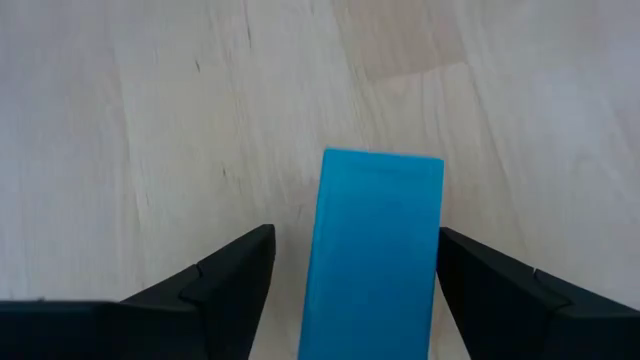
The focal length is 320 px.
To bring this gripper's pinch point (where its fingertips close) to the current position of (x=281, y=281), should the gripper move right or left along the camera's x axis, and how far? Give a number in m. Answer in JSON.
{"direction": "left", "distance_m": 0.026}

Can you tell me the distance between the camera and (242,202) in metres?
0.13

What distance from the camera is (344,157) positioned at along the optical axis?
0.09 metres

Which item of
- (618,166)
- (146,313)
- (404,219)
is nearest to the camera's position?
(146,313)

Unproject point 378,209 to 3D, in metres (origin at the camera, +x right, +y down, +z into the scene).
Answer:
(0.015, 0.007, 0.086)

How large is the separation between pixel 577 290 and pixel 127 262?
0.14 meters

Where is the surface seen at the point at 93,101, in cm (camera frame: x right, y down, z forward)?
(-9.7, -3.4, 13.5)

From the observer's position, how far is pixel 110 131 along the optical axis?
0.435ft

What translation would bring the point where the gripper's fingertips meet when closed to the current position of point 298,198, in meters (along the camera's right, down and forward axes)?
(-0.020, -0.013, 0.015)

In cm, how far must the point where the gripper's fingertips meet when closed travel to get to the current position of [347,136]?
4.1

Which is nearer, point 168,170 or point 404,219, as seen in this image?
point 404,219

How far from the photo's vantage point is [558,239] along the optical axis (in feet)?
0.38

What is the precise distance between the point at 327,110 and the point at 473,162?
2.34 inches

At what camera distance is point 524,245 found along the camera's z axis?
0.385 feet

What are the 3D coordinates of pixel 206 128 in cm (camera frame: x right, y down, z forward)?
(-4.7, -2.2, 13.0)

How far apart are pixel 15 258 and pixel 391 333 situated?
14.7cm

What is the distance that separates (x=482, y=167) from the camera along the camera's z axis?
0.400 feet

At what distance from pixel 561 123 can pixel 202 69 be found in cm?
14.4

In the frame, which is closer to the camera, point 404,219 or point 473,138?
point 404,219

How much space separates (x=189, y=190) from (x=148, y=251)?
2.8cm

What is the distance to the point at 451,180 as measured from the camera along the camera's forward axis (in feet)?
0.40

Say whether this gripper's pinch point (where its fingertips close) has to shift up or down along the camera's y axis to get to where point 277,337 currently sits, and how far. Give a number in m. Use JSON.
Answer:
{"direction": "down", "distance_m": 0.038}

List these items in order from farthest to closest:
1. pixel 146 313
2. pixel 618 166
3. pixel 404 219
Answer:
pixel 618 166 → pixel 404 219 → pixel 146 313

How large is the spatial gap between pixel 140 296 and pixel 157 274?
0.07m

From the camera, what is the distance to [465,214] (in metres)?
0.12

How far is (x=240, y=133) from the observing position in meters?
0.13

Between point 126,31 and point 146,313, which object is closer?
point 146,313
